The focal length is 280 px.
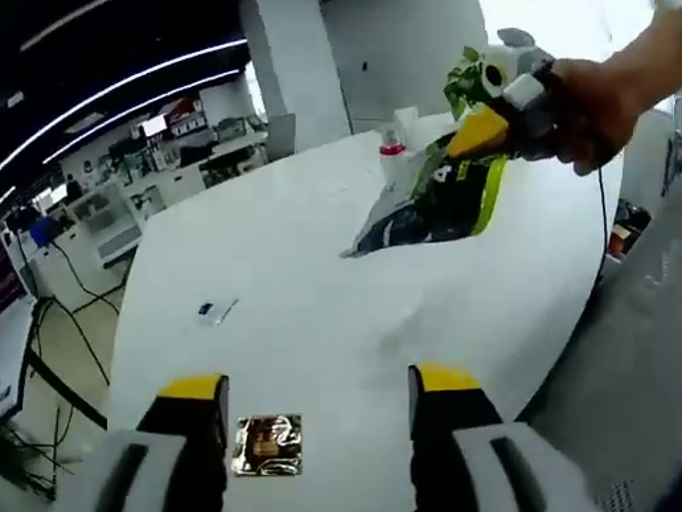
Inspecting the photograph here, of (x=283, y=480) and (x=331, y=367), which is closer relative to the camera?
(x=283, y=480)

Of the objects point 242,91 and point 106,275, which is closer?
point 106,275

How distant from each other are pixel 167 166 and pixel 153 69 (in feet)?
8.15

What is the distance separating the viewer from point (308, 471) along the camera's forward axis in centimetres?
17.5

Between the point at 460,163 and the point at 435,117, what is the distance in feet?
5.02

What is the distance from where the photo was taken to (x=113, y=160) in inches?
138.04

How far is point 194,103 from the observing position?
13.733ft

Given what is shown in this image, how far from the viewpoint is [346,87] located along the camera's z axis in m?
3.43

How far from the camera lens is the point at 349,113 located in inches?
144.17

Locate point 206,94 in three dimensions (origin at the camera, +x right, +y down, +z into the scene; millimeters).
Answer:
(-2531, -3082, 4231)

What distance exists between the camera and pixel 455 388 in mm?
91

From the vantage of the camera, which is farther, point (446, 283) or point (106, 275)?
point (106, 275)

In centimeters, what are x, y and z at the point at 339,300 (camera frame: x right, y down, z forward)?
(-0.2, 5.6, 34.3)

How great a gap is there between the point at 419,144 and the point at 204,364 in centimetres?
45.5

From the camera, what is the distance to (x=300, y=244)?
19.00 inches

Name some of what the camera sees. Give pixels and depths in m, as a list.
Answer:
- small shiny foil packet (267, 445): 0.198 m
- small dark tag (216, 310): 0.372 m
- red cap (391, 150): 0.418 m
- leafy plant (468, 68): 0.846 m
- dark-and-green plastic bag (428, 196): 0.167 m

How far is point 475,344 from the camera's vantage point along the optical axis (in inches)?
9.61

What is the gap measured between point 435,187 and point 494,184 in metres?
0.04
